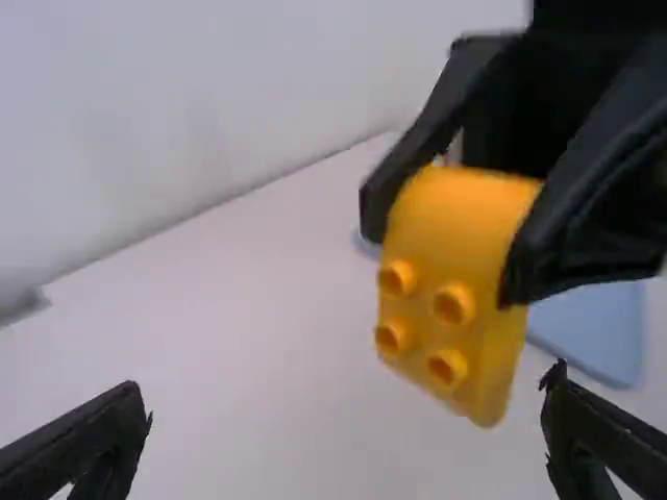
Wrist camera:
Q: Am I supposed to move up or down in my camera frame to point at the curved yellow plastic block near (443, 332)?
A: up
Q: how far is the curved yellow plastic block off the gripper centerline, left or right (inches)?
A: 0.8 right
